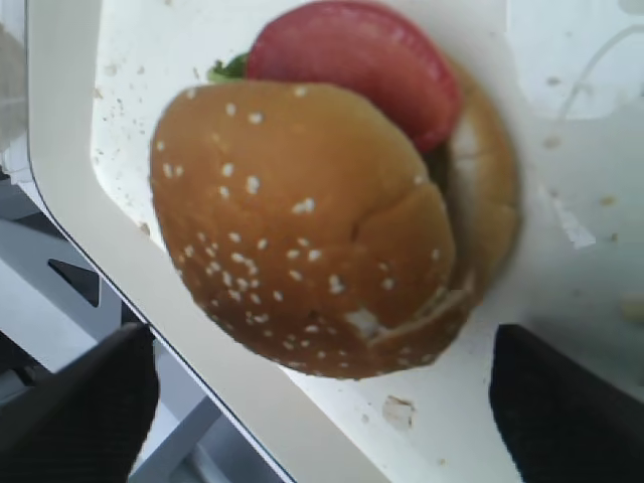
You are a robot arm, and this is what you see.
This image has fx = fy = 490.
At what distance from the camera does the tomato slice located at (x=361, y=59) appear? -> About 0.105 m.
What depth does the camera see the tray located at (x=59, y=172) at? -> About 0.230 m.
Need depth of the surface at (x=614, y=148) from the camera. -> About 0.105 m.
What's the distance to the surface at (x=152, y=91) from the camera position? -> About 0.192 m.
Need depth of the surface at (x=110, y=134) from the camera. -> About 0.220 m.
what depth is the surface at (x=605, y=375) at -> About 0.124 m.
